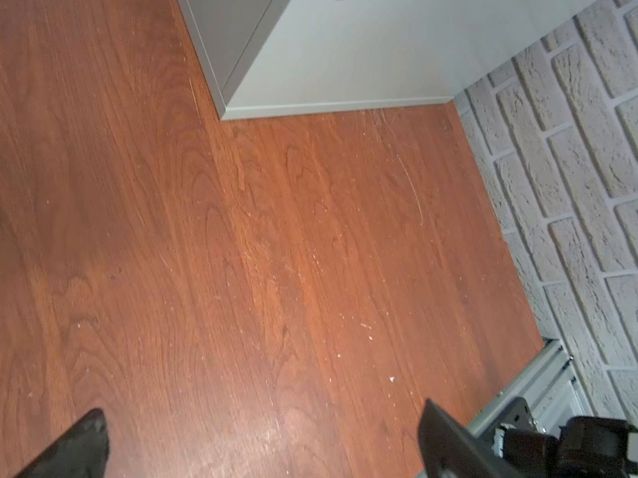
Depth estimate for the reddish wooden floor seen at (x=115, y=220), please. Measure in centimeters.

The depth is 26 centimeters.

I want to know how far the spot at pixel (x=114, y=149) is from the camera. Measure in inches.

The spot at pixel (x=114, y=149) sits about 11 inches away.

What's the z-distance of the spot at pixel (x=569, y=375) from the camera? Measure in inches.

The camera is 28 inches from the spot at pixel (x=569, y=375).

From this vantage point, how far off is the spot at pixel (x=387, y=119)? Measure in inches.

22 inches.

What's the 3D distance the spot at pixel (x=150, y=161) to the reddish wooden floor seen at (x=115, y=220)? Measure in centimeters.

They're about 7 centimeters apart.

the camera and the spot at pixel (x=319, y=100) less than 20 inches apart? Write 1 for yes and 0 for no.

1

